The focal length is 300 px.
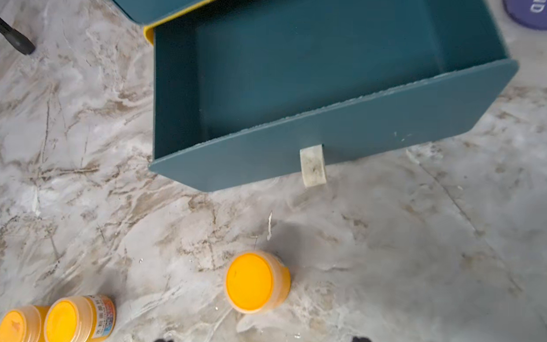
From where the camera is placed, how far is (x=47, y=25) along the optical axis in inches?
14.61

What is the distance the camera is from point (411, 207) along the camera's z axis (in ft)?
0.607

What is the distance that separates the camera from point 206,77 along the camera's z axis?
0.262 metres

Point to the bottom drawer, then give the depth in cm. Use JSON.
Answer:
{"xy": [325, 132], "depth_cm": 16.3}

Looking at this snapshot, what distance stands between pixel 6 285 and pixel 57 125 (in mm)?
155

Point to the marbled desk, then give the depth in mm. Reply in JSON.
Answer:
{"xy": [531, 287], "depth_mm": 157}

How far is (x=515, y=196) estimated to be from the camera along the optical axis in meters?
0.171

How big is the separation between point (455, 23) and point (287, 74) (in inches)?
4.42

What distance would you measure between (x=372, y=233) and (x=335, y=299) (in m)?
0.045

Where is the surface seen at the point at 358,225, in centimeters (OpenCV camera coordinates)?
(5.4, 3.3, 19.1)

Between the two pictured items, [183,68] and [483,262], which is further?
[183,68]

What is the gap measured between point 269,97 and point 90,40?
0.242 m

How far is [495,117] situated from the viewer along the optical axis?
7.32 inches

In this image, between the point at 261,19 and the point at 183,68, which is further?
the point at 261,19

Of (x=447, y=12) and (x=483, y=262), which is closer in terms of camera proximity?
(x=483, y=262)

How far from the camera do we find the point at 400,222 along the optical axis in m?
0.184

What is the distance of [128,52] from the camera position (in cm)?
30.8

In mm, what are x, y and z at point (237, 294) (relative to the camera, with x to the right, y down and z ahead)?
(-21, 67, 167)

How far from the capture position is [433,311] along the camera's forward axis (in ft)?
0.545
